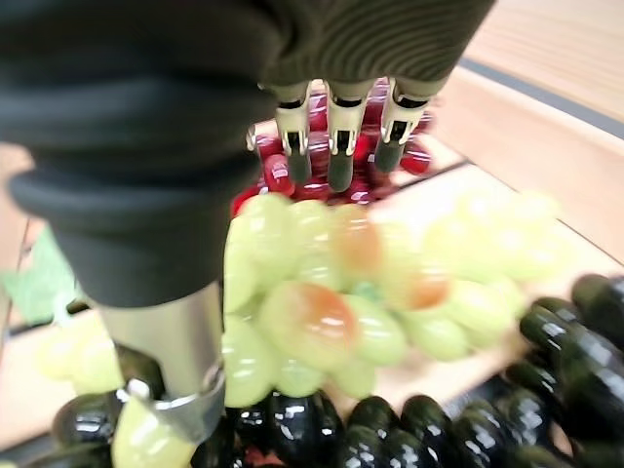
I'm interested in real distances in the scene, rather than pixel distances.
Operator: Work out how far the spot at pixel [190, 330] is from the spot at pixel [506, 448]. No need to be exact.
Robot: Best guess: 5 in.
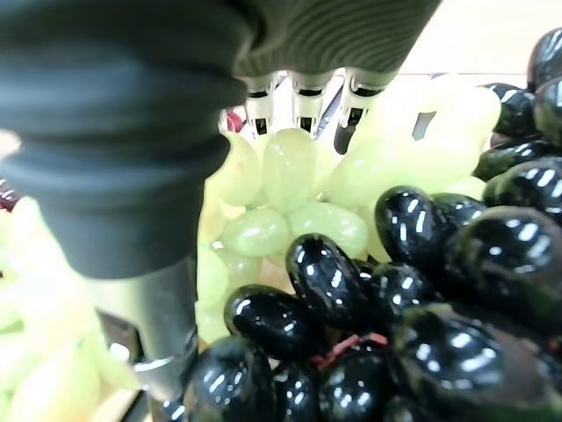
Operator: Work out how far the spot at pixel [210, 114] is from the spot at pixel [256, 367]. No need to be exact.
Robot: Best guess: 3 in.
